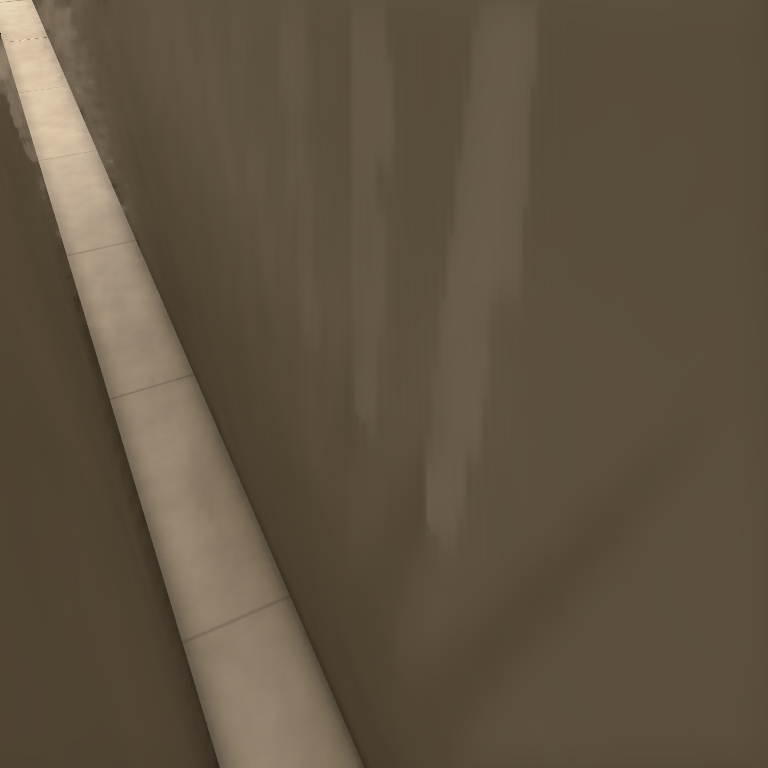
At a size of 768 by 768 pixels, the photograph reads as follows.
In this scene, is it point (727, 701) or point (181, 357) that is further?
point (181, 357)

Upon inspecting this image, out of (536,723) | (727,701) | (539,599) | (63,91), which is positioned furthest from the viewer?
(63,91)

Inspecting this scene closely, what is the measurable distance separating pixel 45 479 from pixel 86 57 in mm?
1395

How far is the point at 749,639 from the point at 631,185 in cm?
11.8

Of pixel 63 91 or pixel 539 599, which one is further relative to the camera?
pixel 63 91

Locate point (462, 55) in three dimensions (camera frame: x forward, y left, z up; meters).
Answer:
(0.205, -0.024, 0.101)

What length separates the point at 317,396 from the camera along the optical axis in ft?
1.640

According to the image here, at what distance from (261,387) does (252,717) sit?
507 mm

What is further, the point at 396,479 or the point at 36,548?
the point at 396,479

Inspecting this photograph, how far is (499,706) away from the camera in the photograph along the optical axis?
35.0 centimetres

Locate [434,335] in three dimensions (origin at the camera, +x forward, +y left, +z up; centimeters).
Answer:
(28.4, -2.1, 2.1)

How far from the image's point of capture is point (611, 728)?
0.249 meters

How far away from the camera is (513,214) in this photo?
0.677 ft

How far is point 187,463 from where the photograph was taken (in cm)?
122.6

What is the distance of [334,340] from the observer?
41.7 cm

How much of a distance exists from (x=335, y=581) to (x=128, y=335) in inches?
39.53

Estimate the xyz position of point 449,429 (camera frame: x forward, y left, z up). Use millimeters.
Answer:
(300, -29, -20)

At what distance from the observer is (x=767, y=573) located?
158 millimetres

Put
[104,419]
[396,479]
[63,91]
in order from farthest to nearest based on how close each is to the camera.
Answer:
[63,91]
[104,419]
[396,479]

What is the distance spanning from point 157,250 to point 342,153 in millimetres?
1067

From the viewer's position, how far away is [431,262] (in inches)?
10.47

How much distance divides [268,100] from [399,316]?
0.172 metres

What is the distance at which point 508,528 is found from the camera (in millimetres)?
276
